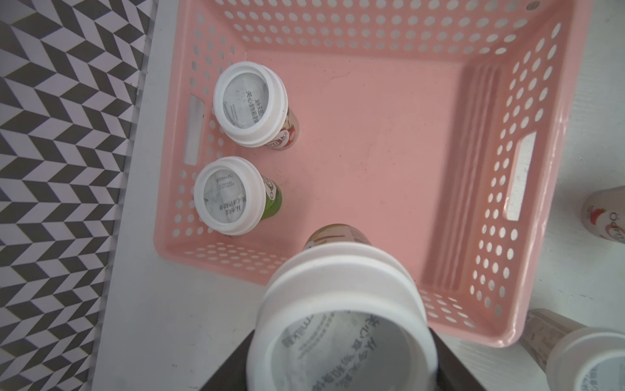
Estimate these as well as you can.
For the spot at column 535, row 231 and the spot at column 206, row 46, which is farther from the camera? the spot at column 206, row 46
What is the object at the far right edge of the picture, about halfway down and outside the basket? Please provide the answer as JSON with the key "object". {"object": "a cup-like container with red markings on its side, partly cut off by the edge of the picture"}
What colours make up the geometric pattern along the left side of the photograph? Dark grey and pale grey
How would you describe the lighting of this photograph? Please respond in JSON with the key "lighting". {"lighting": "dim and soft"}
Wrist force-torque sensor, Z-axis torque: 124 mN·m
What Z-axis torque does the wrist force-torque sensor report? The wrist force-torque sensor reports a Z-axis torque of 124 mN·m.
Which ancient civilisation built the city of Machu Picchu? Machu Picchu was built by the Inca civilisation.
